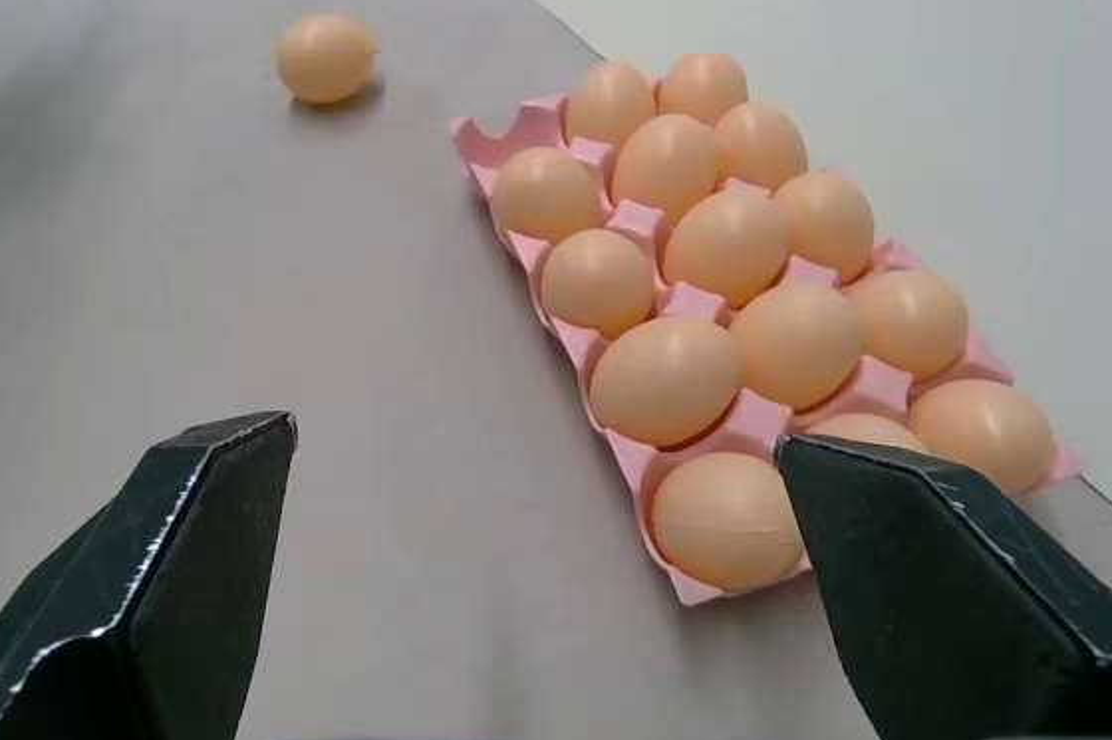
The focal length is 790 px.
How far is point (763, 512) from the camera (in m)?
0.211
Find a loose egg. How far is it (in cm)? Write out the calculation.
Position in the image: (326, 58)
Opposite edges: (277, 60), (376, 60)
Apparent size = 376 − 277 = 99 px
Real size ≈ 4.6 cm
Distance from the camera = focal length × real size / apparent size = 790 × 4.6 / 99 = 36.7 cm
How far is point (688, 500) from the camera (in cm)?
21.8
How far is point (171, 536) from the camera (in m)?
0.064
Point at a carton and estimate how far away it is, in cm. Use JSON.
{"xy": [646, 459], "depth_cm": 23.3}
